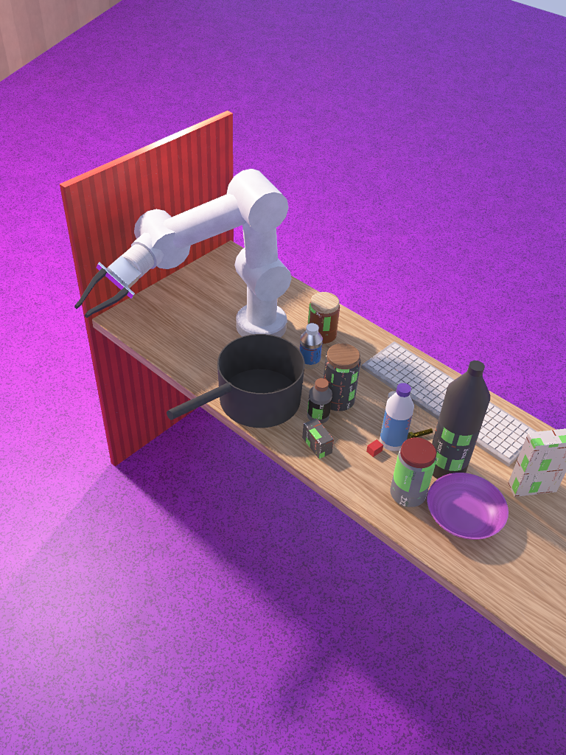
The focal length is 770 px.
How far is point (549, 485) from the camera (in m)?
1.64
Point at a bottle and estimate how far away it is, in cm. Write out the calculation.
Pixel: (460, 421)
Edge pixels: (440, 413), (480, 427)
Size in the image = √((480 - 440)² + (427 - 413)²) = 42 px
Real size ≈ 8.5 cm
Depth = focal length × real size / size in the image = 770 × 8.5 / 42 = 155.8 cm
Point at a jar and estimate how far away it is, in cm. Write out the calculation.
Pixel: (342, 374)
Edge pixels: (337, 411), (344, 343)
Size in the image = √((344 - 337)² + (411 - 343)²) = 68 px
Real size ≈ 16.4 cm
Depth = focal length × real size / size in the image = 770 × 16.4 / 68 = 185.7 cm
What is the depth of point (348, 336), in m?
2.00
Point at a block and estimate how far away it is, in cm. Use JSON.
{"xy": [374, 448], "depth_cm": 170.6}
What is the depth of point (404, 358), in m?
1.93
